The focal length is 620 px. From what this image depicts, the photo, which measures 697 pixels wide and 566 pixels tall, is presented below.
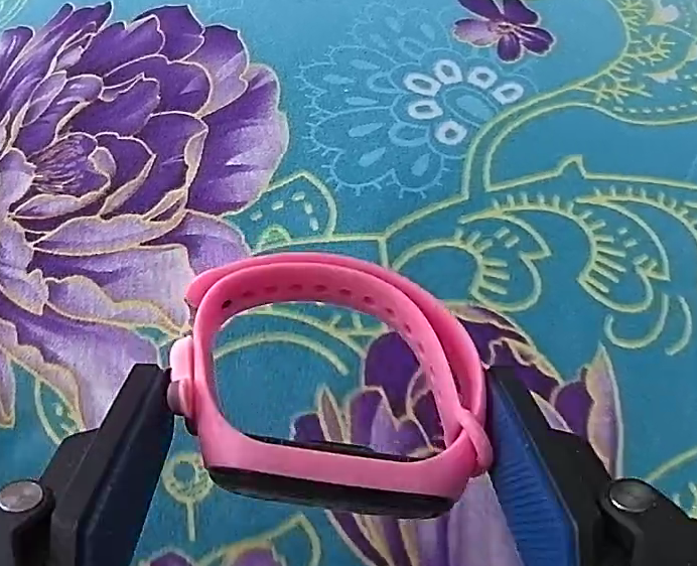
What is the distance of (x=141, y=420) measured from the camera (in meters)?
0.093

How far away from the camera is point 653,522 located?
0.071 meters

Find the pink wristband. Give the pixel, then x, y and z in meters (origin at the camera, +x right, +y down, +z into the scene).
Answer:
[337,382], at (-0.003, 0.028, 0.172)

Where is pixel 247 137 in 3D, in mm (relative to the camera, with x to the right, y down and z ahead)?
(-37, -52, 217)

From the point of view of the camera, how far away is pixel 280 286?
12.9 cm

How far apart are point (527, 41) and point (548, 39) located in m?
0.010

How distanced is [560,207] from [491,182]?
0.083 feet

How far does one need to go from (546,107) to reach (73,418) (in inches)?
7.68

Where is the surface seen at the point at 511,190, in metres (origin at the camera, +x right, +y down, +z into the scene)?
(0.055, -0.030, 0.202)

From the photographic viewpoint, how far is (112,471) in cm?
8.0

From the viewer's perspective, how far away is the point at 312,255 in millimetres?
128

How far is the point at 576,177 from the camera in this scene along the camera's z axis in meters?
0.204

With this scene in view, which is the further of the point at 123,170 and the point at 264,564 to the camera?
the point at 123,170

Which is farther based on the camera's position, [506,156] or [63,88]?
[63,88]

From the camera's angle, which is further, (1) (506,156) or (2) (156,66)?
(2) (156,66)

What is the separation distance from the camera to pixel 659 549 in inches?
2.60

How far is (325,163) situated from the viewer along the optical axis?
209mm
